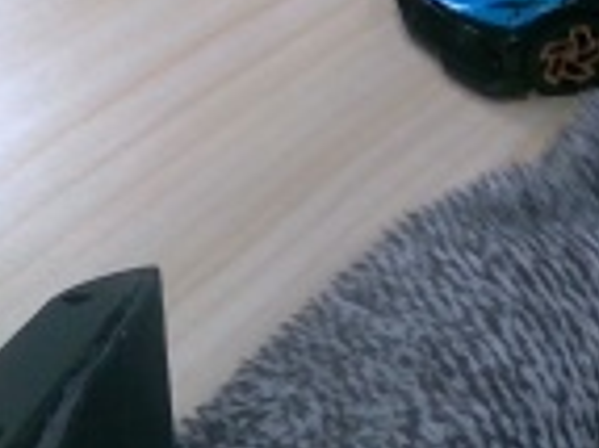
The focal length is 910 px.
Q: Looking at this photo, would you say pixel (433,23) is nearer to the camera than pixel (6,303)? True or false?
A: false
Q: Work out how far pixel (458,316) is from the camera's viewpoint. Answer in inches. A rough figure will do. Tell me briefly.
A: Around 4 inches.
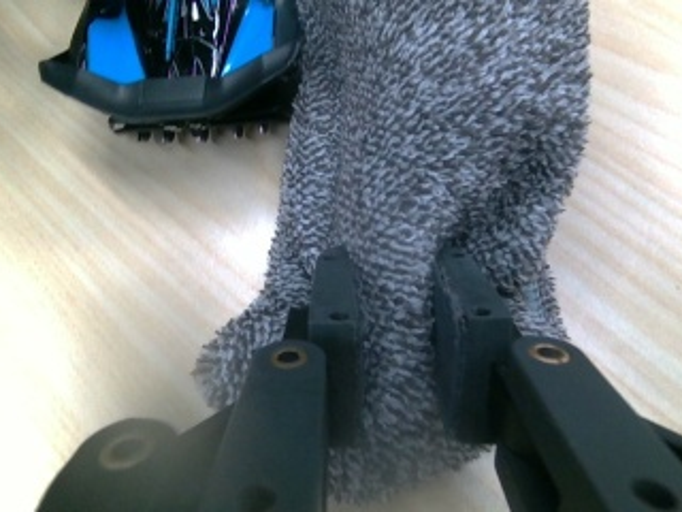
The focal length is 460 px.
Q: Looking at this photo, would you say pixel (192,327) is nearer to the camera than pixel (427,67)? True or false?
A: false
Q: Work out how far pixel (77,71) is from the camera's viewpoint. Answer in inches. A rough figure will do. Tell me briefly.
A: Around 5 inches.
